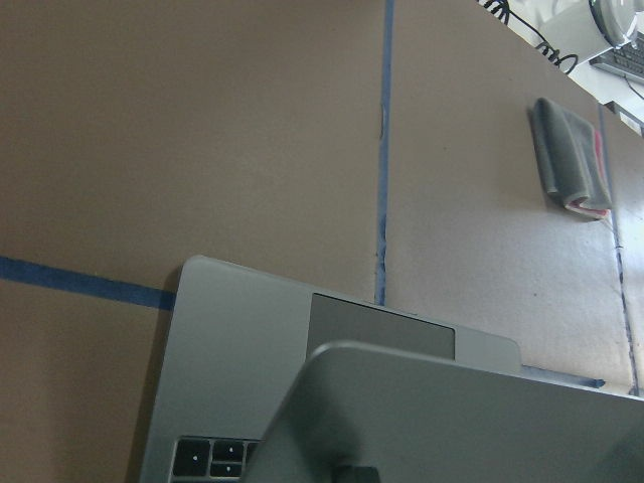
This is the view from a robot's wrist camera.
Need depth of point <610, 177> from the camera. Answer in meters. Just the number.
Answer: 0.646
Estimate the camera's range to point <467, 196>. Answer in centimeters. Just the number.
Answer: 44.0
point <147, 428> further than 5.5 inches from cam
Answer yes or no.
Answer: Yes.
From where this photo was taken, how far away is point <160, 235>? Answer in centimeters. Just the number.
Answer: 26.1
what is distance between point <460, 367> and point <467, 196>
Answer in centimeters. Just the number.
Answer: 30.5
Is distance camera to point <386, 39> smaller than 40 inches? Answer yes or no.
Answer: Yes.
